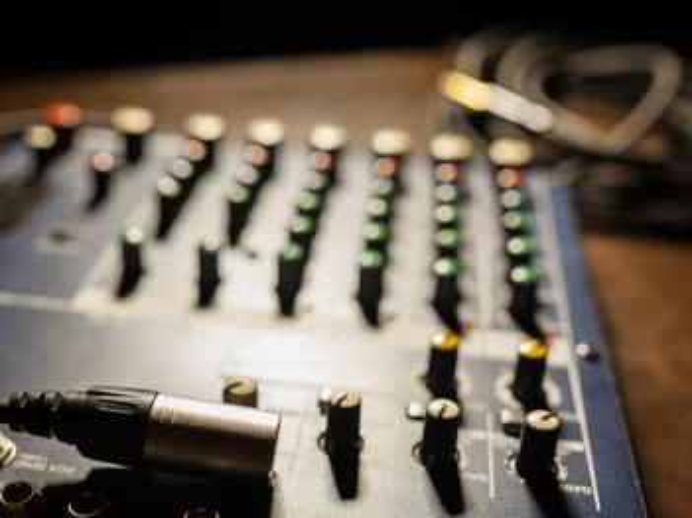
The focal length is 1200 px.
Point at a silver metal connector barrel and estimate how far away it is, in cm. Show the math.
Location: (209, 438)
Edges: (146, 432), (276, 444)
Size in the image = sqrt((276 - 146)**2 + (444 - 432)**2) = 131 px
Real size ~ 3.2 cm
Distance from the camera = focal length * real size / size in the image = 1200 * 3.2 / 131 = 29.3 cm
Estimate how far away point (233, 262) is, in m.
0.413
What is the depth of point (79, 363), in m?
0.354
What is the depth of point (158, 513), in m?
0.295
